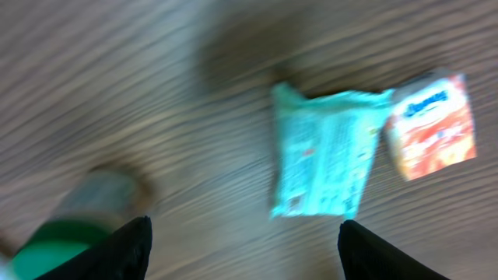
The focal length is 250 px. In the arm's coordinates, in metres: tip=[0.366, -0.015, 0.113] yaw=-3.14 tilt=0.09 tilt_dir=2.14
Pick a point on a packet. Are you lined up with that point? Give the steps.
Packet: pixel (429, 127)
Spot straight below the gripper: (240, 112)
Gap right in the image ≈ 0.132 m
Gap up in the image ≈ -0.001 m
Image right, in the arm's axes = (cos(yaw), sin(yaw)) = (cos(-3.14), sin(-3.14)) = (-1.000, -0.002)
Image up, in the arm's axes = (-sin(yaw), cos(yaw)) = (0.002, -1.000)
Move = gap right · image right + gap up · image up = 0.132 · (-1.000, -0.002) + (-0.001) · (0.002, -1.000) = (-0.132, 0.001) m
New position = tip + move = (0.366, -0.015) + (-0.132, 0.001) = (0.234, -0.014) m
Length of the move = √((-0.132)² + 0.001²) = 0.132 m
Lined up (within 0.02 m)? 0.132 ≥ 0.02, so no
